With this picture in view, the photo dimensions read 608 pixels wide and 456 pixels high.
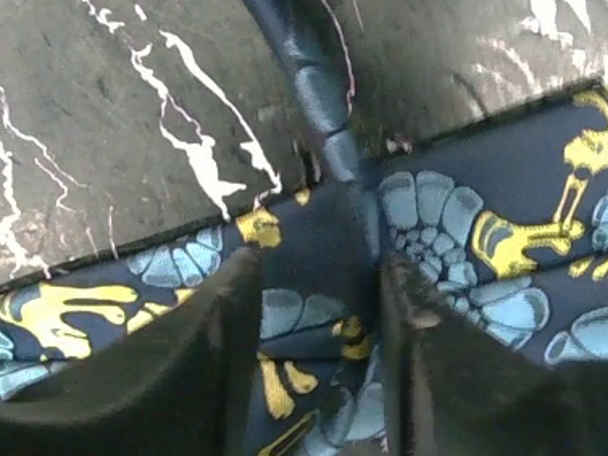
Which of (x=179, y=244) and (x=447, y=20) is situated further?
(x=179, y=244)

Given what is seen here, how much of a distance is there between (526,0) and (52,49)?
4.14 inches

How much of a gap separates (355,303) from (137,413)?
101 millimetres

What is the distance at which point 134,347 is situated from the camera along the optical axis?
9.5 centimetres

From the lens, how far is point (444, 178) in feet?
0.514

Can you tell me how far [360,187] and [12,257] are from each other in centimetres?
9.3

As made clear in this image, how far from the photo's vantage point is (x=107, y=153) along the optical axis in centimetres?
16.9

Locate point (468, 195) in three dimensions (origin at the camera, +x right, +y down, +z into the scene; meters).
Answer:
(0.038, -0.007, 0.157)

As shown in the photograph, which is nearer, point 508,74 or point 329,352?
point 508,74

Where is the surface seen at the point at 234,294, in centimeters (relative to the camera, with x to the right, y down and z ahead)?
(-1.3, 1.2, 13.3)

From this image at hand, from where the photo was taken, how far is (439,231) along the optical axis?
0.162 metres

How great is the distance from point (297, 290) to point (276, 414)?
0.034 metres

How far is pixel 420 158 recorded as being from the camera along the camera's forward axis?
0.156m

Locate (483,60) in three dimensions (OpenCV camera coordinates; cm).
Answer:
(3.9, -3.6, 14.8)

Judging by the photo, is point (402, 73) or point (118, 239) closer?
point (402, 73)

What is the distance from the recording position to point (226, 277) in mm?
132

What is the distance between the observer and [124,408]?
2.80 inches

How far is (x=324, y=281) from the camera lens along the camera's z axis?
17.0cm

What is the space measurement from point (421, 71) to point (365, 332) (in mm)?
65

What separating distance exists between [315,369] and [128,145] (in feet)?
0.234

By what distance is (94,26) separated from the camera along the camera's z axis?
0.156m
